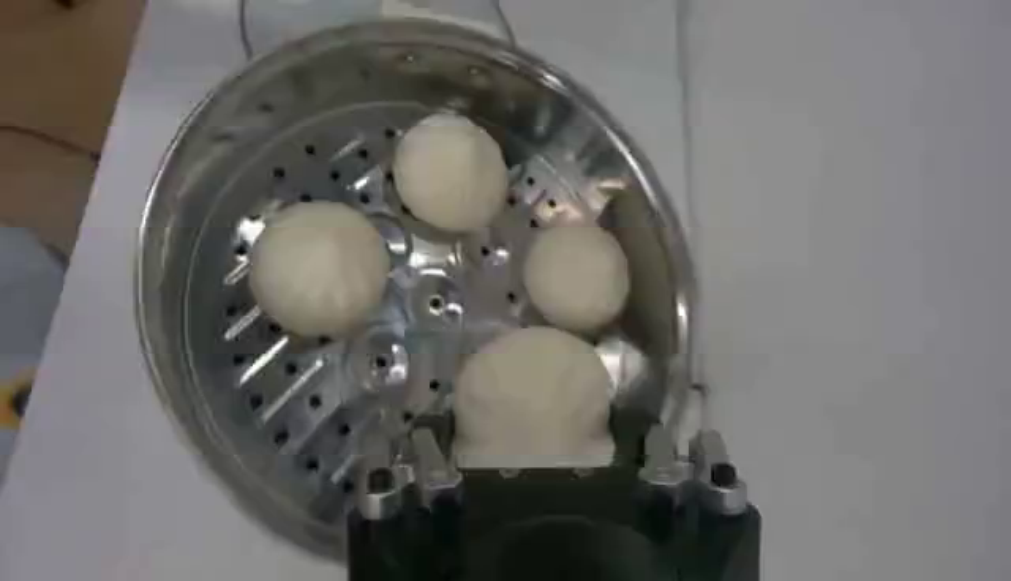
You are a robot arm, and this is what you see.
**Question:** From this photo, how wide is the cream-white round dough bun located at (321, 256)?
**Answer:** Approx. 7.1 centimetres.

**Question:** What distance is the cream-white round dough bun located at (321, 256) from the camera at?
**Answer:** Approx. 27.1 centimetres.

